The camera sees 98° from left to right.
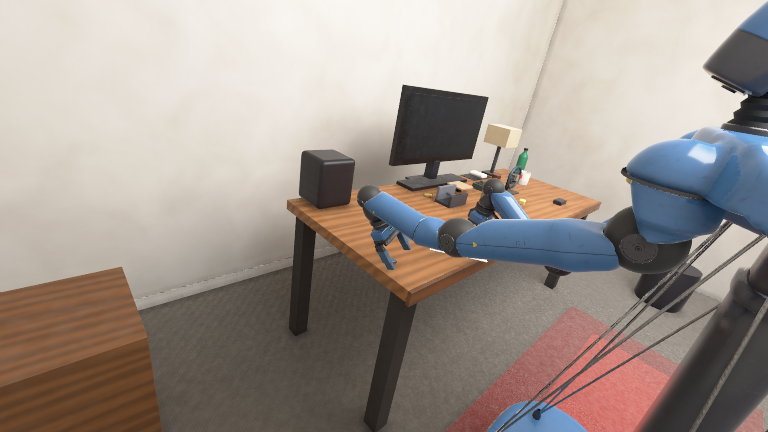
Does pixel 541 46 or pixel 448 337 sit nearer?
pixel 448 337

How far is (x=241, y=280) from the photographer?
207.4cm

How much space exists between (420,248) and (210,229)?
121.6 cm

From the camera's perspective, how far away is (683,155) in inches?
18.05

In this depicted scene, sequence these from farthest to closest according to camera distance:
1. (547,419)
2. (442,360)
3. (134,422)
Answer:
(442,360) > (547,419) > (134,422)

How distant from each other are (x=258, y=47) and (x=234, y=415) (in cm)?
163.1

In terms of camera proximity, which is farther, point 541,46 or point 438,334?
point 541,46

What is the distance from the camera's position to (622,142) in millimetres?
3180

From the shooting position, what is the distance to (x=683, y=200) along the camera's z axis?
1.487 ft

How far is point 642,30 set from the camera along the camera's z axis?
9.656 ft

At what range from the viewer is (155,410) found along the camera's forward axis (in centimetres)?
104.6

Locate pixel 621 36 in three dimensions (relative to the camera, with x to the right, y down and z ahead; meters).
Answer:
(2.174, -1.643, 3.055)

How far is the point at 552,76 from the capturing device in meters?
3.523

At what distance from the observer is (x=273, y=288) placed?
205.7 centimetres

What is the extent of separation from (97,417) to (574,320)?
8.092ft

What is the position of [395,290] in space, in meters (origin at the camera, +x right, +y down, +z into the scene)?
(0.036, 0.235, 1.051)

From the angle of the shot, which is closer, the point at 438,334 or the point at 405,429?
the point at 405,429

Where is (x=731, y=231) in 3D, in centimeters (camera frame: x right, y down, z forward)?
(286.2, 12.8, 274.8)

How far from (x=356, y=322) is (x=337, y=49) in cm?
156.0

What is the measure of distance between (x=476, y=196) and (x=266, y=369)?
143.4cm

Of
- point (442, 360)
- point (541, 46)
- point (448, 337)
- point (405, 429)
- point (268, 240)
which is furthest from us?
point (541, 46)

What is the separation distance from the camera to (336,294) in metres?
2.105

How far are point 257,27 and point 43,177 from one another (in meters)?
1.070
